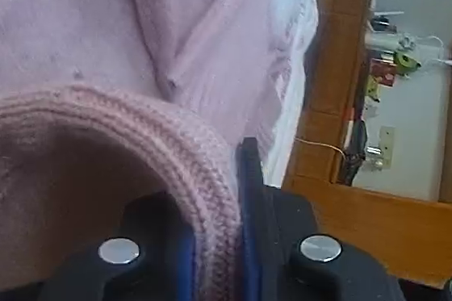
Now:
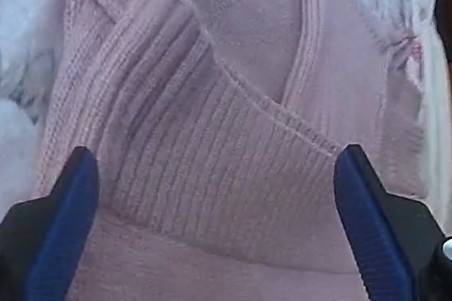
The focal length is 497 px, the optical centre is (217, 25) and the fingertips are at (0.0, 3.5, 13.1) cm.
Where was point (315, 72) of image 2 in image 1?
[221, 33]
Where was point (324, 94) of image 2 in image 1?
[219, 58]
